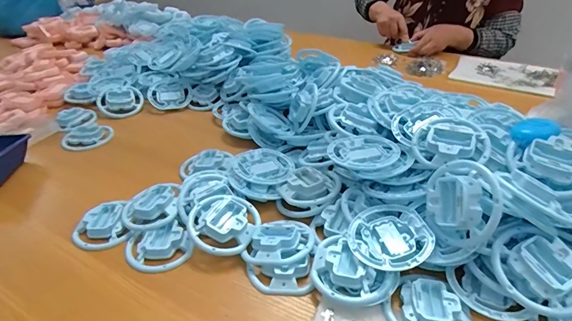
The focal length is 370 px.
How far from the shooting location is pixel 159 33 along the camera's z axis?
1.171 metres

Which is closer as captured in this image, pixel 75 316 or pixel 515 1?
pixel 75 316

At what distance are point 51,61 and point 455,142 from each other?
115.0 centimetres

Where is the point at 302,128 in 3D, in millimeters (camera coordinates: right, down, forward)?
(31, -62, 708)

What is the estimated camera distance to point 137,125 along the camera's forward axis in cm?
85.3

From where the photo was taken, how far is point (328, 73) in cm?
77.7

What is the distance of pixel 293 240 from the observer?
495 millimetres

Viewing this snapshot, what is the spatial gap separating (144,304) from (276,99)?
45.7 cm

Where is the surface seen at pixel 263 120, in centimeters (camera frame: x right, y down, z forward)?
(-4.3, -7.6, 70.3)

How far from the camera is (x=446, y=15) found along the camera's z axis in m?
1.211

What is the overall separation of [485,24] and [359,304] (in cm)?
112.1

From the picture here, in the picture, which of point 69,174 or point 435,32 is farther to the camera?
point 435,32

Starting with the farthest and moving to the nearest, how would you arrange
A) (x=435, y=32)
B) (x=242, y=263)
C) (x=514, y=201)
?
(x=435, y=32)
(x=242, y=263)
(x=514, y=201)

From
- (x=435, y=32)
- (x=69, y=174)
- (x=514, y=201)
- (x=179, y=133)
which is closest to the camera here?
(x=514, y=201)

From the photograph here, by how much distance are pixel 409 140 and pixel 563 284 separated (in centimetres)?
25.8

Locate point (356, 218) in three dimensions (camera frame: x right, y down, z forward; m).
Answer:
(0.096, 0.079, 0.505)

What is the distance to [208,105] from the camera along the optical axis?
2.934 feet

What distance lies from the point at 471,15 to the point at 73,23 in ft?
4.504

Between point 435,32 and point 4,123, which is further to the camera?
point 435,32

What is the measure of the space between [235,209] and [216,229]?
0.043 m

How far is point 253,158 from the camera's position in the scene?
2.126 ft

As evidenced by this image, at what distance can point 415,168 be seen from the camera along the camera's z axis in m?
0.547

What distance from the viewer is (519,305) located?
1.409 feet
